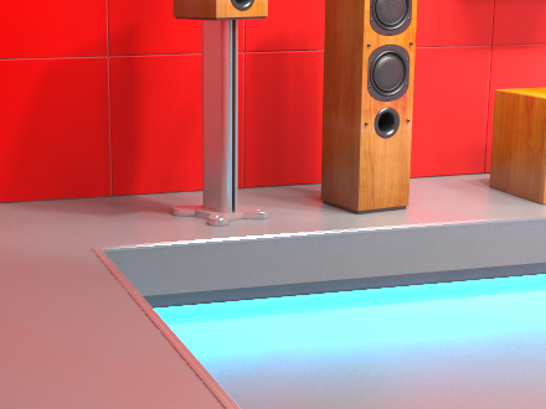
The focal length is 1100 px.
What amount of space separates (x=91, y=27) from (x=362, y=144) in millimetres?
1028

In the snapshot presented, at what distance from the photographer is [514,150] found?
3993 mm

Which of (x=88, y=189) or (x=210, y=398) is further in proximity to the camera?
(x=88, y=189)

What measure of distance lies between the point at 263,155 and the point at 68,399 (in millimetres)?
2208

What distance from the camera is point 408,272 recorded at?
11.5 feet

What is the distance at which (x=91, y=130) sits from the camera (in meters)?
3.87

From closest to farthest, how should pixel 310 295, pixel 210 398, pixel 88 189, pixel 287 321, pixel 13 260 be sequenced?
pixel 210 398, pixel 13 260, pixel 287 321, pixel 310 295, pixel 88 189

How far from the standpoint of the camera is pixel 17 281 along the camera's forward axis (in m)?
2.80

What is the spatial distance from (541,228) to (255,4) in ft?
3.85

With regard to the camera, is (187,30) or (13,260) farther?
(187,30)

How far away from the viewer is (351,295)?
362 centimetres

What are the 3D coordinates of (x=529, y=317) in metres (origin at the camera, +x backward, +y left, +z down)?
(-3.41, -0.77, 0.35)

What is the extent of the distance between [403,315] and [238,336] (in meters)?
0.55

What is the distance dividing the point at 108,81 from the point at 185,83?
0.92 ft

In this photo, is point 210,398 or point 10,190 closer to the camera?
point 210,398

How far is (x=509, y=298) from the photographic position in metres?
3.62

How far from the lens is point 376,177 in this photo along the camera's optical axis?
3.67 meters

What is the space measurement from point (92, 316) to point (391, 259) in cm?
125

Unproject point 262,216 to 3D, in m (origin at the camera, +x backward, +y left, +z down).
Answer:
(-3.58, 0.04, 0.04)

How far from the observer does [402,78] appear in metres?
3.66

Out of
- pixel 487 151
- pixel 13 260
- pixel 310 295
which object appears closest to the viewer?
pixel 13 260

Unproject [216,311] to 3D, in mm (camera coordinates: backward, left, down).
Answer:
(-3420, 176, 335)

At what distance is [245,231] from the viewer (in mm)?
3410
